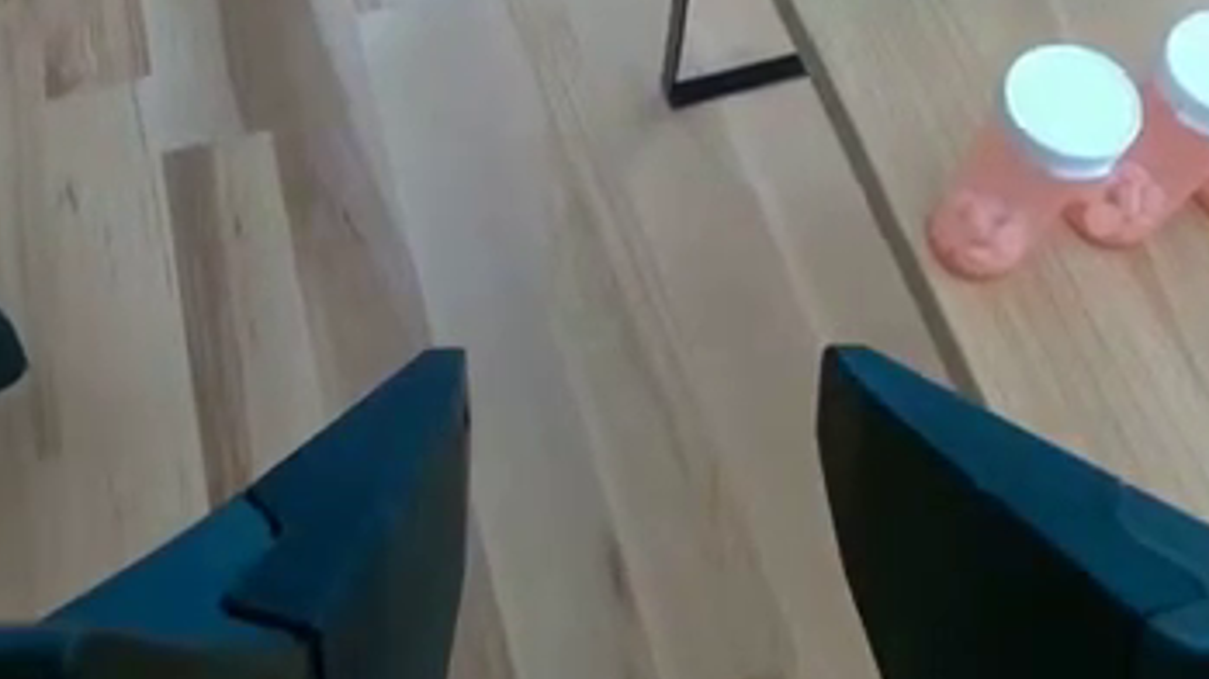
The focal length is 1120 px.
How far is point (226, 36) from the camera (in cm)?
47.6
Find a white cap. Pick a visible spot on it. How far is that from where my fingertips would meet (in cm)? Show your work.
Where the fingertips would meet: at (666, 392), depth ≈ 10.9 cm
White cap: at (1068, 91), depth ≈ 21.7 cm
Ahead = object depth - fingertip depth = 21.7 - 10.9 = 10.8 cm
Right of the fingertips ≈ 8.9 cm
Down from the fingertips ≈ -4.0 cm
Straight-line distance = sqrt(ahead^2 + right^2 + down^2) = sqrt(10.8^2 + 8.9^2 + (-4.0)^2) = 14.6 cm
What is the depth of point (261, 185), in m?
0.441
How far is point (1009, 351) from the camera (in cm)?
25.5
